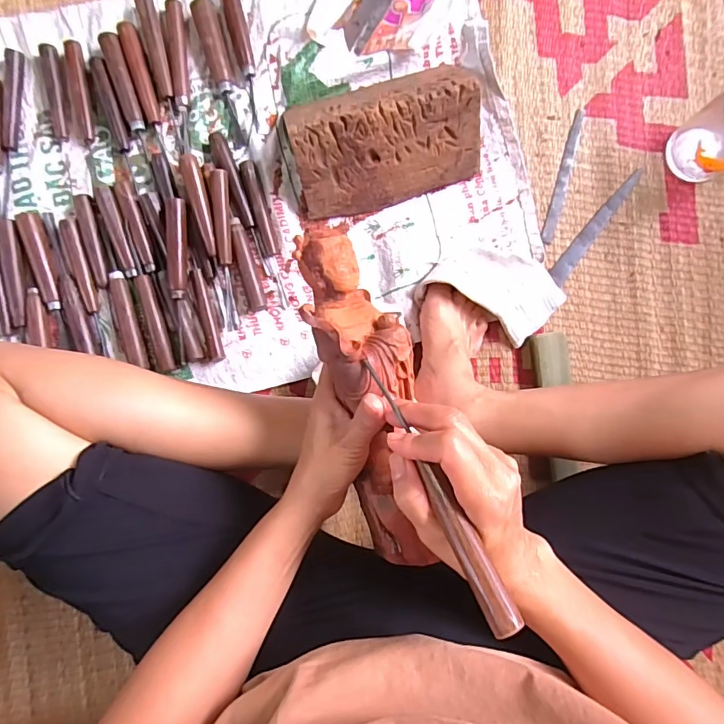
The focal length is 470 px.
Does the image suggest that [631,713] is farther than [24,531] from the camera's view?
No

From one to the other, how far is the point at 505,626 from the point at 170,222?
1.623 ft

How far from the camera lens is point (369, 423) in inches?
13.26

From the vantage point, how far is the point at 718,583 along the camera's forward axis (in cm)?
34.4

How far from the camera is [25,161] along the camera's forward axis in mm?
550

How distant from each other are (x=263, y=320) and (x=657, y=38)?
0.58 meters

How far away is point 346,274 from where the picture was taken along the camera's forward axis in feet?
1.16

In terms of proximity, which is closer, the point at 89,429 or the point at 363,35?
the point at 89,429

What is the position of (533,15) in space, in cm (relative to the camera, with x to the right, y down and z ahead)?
(20.4, -41.2, 56.3)

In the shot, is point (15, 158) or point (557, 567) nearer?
point (557, 567)

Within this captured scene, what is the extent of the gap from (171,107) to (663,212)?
0.60 meters

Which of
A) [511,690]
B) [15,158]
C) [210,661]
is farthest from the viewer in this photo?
[15,158]

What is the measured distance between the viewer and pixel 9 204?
54.8 centimetres

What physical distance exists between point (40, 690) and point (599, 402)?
700 millimetres

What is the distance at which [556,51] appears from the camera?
565 millimetres

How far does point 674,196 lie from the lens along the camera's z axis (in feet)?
1.89

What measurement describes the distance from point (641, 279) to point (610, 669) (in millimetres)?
443

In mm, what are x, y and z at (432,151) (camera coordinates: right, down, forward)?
(78, -235, 528)

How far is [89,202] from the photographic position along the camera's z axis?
54.0 cm

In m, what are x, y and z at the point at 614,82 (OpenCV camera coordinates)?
(0.302, -0.333, 0.566)

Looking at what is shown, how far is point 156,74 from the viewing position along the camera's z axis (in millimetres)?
540

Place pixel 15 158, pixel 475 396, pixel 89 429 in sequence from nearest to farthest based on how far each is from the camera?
pixel 89 429 < pixel 475 396 < pixel 15 158

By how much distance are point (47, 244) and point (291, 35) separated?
14.52 inches
